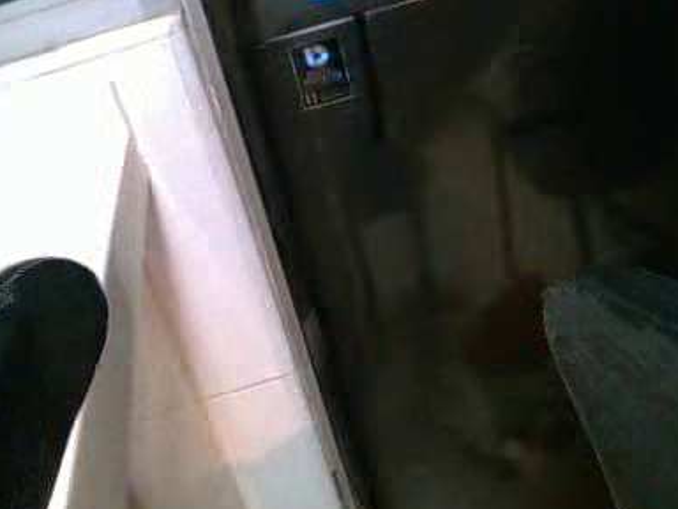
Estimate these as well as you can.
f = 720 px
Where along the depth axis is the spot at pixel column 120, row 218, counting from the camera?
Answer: about 307 mm
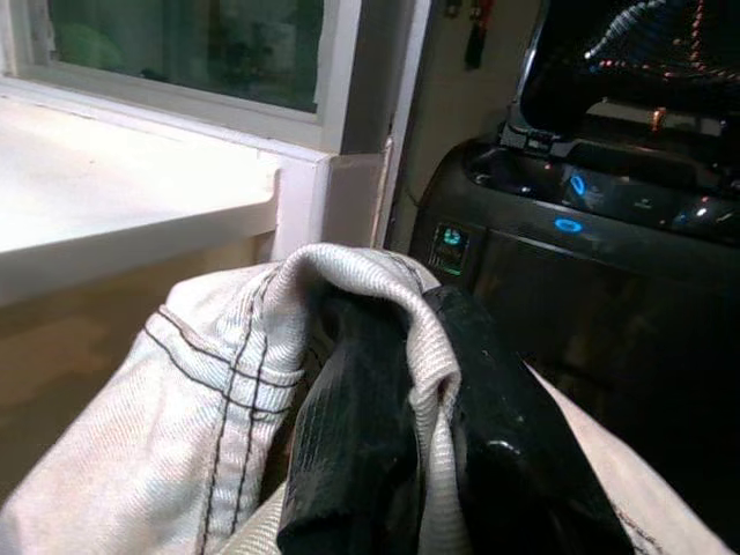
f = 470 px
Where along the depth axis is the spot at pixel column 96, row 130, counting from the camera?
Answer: about 548 mm
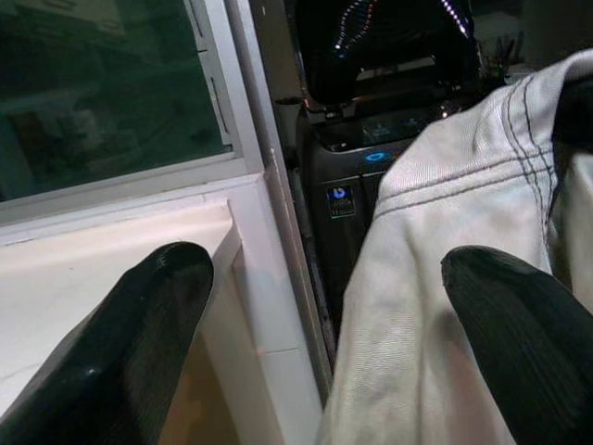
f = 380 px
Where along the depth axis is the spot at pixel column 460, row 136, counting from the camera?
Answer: about 125 mm
